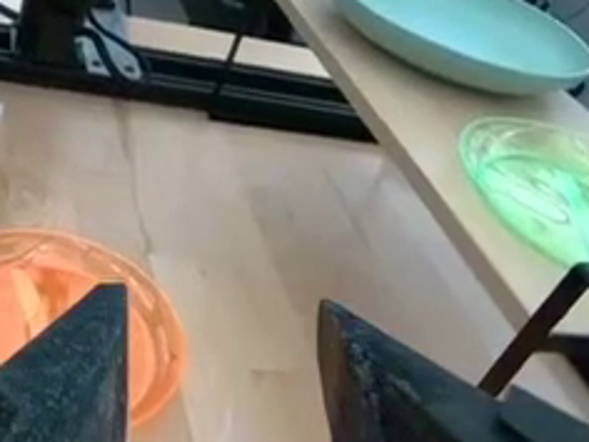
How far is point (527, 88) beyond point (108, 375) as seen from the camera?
Depth-wise, point (527, 88) exceeds point (108, 375) by 456mm.
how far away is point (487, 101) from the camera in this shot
Point (487, 101) appears at a camera distance of 548mm.
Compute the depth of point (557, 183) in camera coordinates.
The camera's distance to point (557, 183) comes out to 466mm.
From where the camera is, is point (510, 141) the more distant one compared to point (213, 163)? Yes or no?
No
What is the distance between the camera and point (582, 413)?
The range from the camera to point (582, 413) is 568mm.
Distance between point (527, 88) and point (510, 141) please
The direct distance between point (527, 88) and point (510, 141) works out to 67mm.
